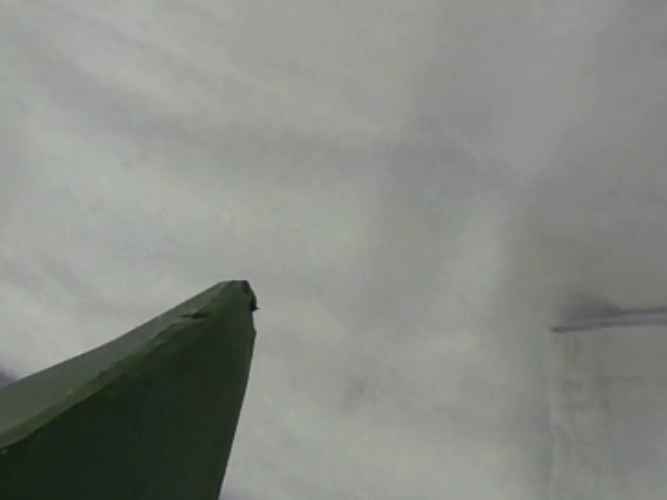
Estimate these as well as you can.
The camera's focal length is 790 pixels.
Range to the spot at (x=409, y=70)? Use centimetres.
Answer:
approx. 23.0 cm
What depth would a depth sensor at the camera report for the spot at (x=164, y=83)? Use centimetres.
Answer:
approx. 27.5 cm
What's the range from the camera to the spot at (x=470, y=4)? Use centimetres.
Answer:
approx. 22.2 cm
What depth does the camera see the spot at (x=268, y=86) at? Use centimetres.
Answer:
approx. 25.4 cm
